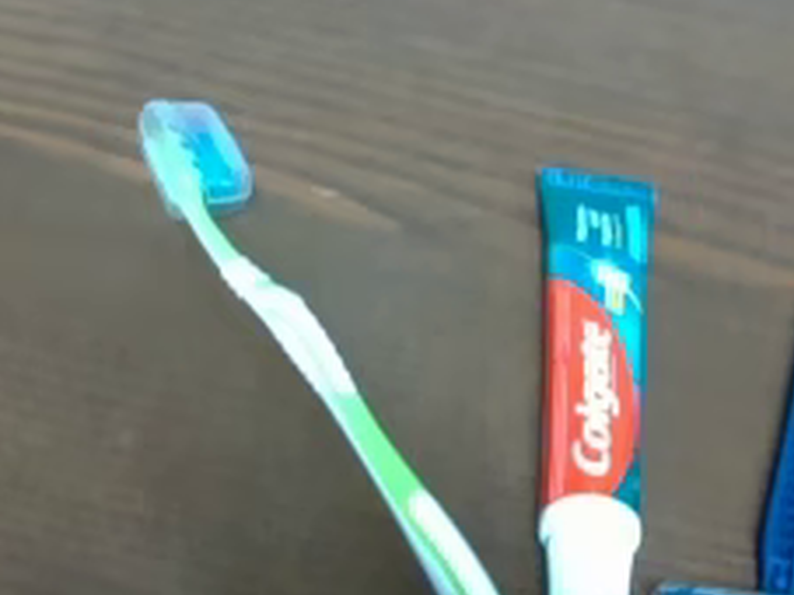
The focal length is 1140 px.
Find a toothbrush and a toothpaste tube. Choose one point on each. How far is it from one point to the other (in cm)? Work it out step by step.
Toothbrush: at (194, 152), depth ≈ 31.8 cm
Toothpaste tube: at (596, 208), depth ≈ 31.8 cm
Offset across the image ≈ 11.3 cm
Depth offset = 31.8 - 31.8 = 0.0 cm
Distance = √(offset across the image² + depth offset²) = √(11.3² + 0.0²) = 11.3 cm
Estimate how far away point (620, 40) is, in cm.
39.8
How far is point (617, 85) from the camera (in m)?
0.378
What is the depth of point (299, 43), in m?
0.378
